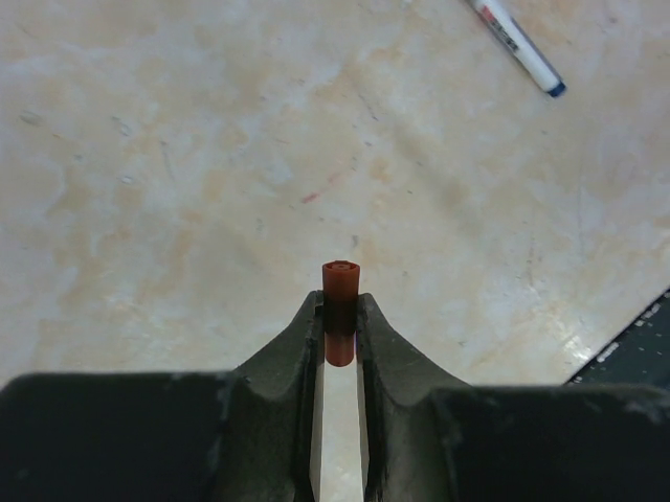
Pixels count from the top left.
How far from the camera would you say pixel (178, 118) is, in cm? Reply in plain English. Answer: The estimated depth of pixel (178, 118) from the camera is 19.8 centimeters.
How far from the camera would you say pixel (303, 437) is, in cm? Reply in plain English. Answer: The estimated depth of pixel (303, 437) from the camera is 6.7 centimeters.
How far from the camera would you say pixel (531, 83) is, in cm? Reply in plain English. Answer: The estimated depth of pixel (531, 83) from the camera is 23.2 centimeters.
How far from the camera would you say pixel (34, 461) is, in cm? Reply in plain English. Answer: The estimated depth of pixel (34, 461) from the camera is 3.0 centimeters.
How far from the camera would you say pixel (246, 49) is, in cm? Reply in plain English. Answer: The estimated depth of pixel (246, 49) from the camera is 19.7 centimeters.
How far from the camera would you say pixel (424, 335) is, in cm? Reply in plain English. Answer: The estimated depth of pixel (424, 335) from the camera is 25.7 centimeters.
